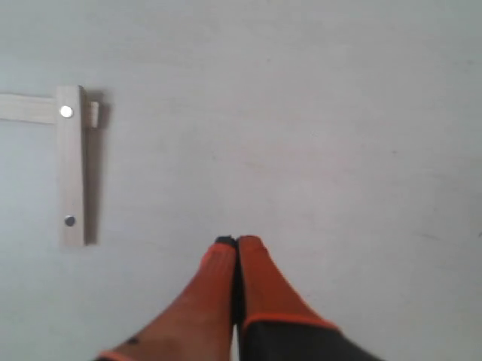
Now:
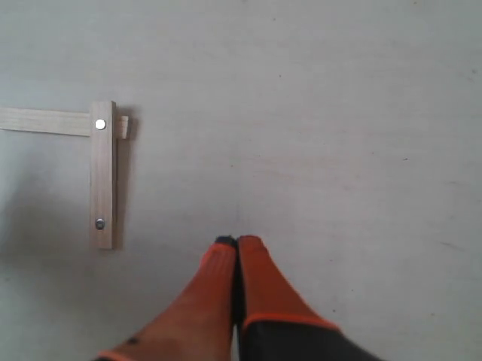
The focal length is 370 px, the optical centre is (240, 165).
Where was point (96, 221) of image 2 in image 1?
[66, 218]
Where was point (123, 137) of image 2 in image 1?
[94, 126]
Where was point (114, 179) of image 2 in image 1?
[84, 172]
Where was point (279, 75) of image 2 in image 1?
[263, 61]
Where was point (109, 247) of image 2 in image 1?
[81, 244]
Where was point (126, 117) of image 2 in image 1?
[95, 103]
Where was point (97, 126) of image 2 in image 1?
[63, 114]
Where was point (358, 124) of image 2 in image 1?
[344, 117]
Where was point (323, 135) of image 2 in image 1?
[308, 128]
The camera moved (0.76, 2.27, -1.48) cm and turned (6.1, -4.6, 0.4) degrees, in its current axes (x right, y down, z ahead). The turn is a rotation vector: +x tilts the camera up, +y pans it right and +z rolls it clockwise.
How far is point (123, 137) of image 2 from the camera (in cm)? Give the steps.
Match in image 1: (94, 126)
Lens distortion: small
Corrected for the turn = (94, 126) rotated by (-6.1, 4.6, -0.4) degrees = (128, 167)
Shift in y = 167 - 137 = 30 px
Pixels from centre = 167 - 165 = 2 px
Depth = (focal length * move down - pixels from centre * move ahead) / shift = (370 * 2.27 - 2 * (-1.48)) / 30 = (839.9 - (-2.96)) / 30 = 842.86 / 30 = 28.1 cm
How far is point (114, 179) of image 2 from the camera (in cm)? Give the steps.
Match in image 1: (84, 172)
Lens distortion: small
Corrected for the turn = (84, 172) rotated by (-6.1, 4.6, -0.4) degrees = (117, 212)
Shift in y = 212 - 179 = 33 px
Pixels from centre = 212 - 165 = 47 px
Depth = (focal length * move down - pixels from centre * move ahead) / shift = (370 * 2.27 - 47 * (-1.48)) / 33 = (839.9 - (-69.56)) / 33 = 909.46 / 33 = 27.6 cm
